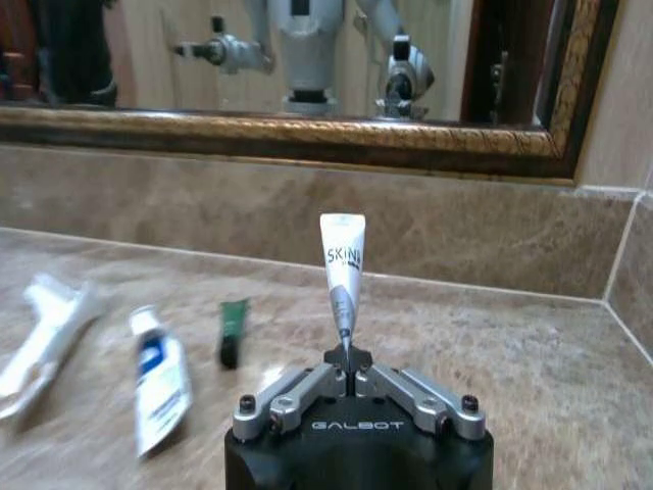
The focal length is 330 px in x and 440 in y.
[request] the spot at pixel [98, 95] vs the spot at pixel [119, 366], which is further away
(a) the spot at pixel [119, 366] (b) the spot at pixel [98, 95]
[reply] b
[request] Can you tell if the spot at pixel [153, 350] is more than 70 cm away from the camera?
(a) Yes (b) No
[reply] b
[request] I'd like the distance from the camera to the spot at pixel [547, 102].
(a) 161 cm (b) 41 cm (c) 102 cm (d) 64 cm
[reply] b
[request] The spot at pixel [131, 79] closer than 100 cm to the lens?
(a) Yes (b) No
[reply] b
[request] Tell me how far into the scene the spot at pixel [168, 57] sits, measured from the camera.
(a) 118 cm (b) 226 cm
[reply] b
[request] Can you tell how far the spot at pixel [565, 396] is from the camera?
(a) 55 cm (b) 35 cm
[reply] b
